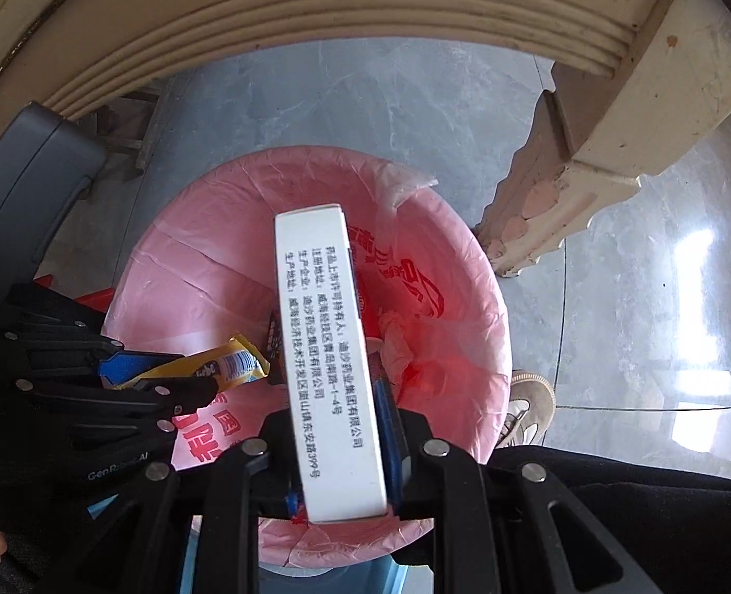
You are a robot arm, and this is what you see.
Q1. Is the distance from the camera to the surface at (439, 204) greater than the distance to the surface at (574, 327)?
A1. no

Q2. The surface at (137, 455) — depth? Measure in centimeters. Use a full sentence.
A2. Relative to the camera, the surface at (137, 455) sits at a depth of 6.8 centimeters.

Q3. For my depth test, please say which of the surface at (246, 573) and the surface at (321, 179) is the farther object. Use a full sentence.
A3. Between the surface at (246, 573) and the surface at (321, 179), the greater distance from the camera belongs to the surface at (321, 179).

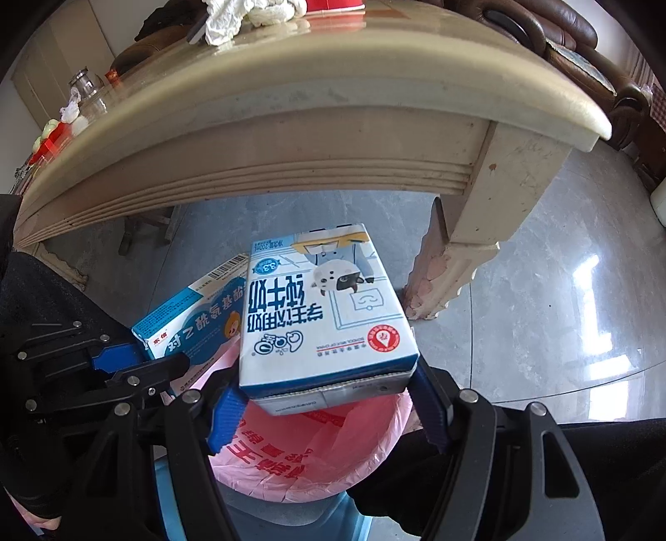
Q4. Is the distance from the camera to the surface at (189, 294) greater than the distance to the surface at (365, 428)?
A4. no

Q5. The surface at (383, 140) — depth? Measure in centimeters. Use a full sentence.
A5. Relative to the camera, the surface at (383, 140) sits at a depth of 13.8 centimeters.

Q6. For my depth test, please say which of the surface at (378, 405) and the surface at (228, 109) is the farther object. Use a full sentence.
A6. Between the surface at (378, 405) and the surface at (228, 109), the greater distance from the camera belongs to the surface at (378, 405).

